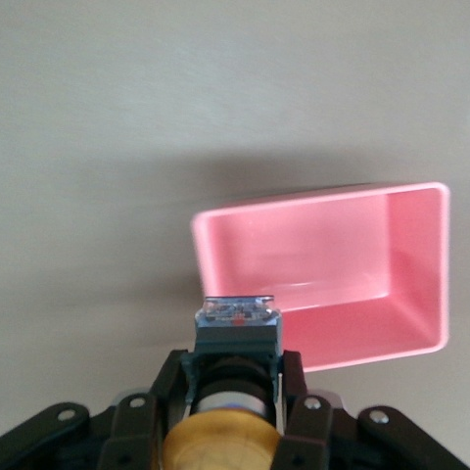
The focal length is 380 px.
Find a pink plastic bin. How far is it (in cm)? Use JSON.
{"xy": [352, 258], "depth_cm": 29.6}
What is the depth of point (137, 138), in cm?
26.3
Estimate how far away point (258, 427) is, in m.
0.103
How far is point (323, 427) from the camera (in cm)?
10.5
